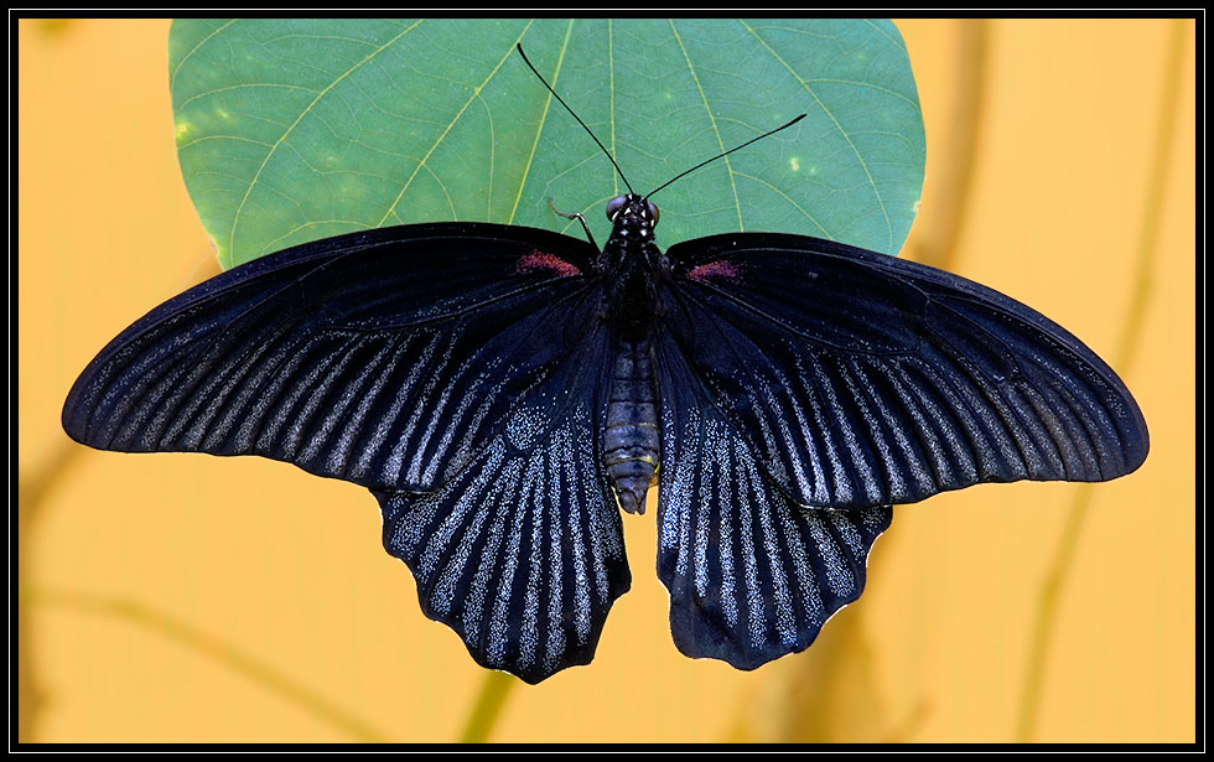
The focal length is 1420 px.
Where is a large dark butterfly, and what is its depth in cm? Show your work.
Position in the image: (613, 407)
Opposite edges: (71, 392), (1141, 436)
Size in pixels = √((1141 − 71)² + (436 − 392)²) = 1071 px
True size ≈ 12.2 cm
Depth = focal length × true size / size in pixels = 1420 × 12.2 / 1071 = 16.2 cm
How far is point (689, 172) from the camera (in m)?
0.17
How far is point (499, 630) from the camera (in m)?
0.17
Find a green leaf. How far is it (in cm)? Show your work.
Position in the image: (522, 149)
Opposite edges: (175, 124), (918, 130)
Size in pixels = √((918 − 175)² + (130 − 124)²) = 743 px
True size ≈ 8.9 cm
Depth = focal length × true size / size in pixels = 1420 × 8.9 / 743 = 17.0 cm
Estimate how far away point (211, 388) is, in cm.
15.3
